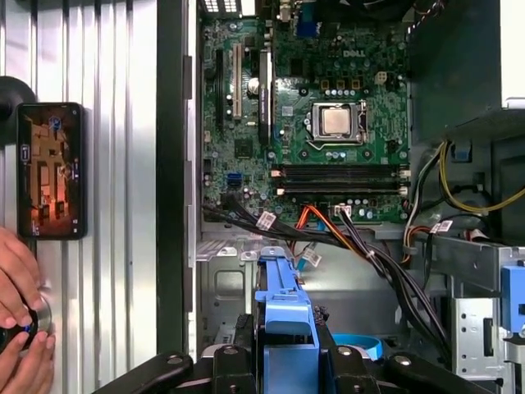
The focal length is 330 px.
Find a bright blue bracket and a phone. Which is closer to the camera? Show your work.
Bright blue bracket: at (290, 364), depth ≈ 11.6 cm
Phone: at (50, 127), depth ≈ 38.6 cm
Depths: 11.6 < 38.6
Closer to the camera: bright blue bracket
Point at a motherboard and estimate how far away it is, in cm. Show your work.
Location: (305, 108)
Edge pixels: (203, 121), (407, 121)
Apparent size = 407 - 203 = 204 px
Real size ≈ 24.3 cm
Distance = focal length × real size / apparent size = 330 × 24.3 / 204 = 39.3 cm
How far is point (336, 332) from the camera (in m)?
0.398
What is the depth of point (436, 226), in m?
0.324
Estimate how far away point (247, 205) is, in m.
0.381
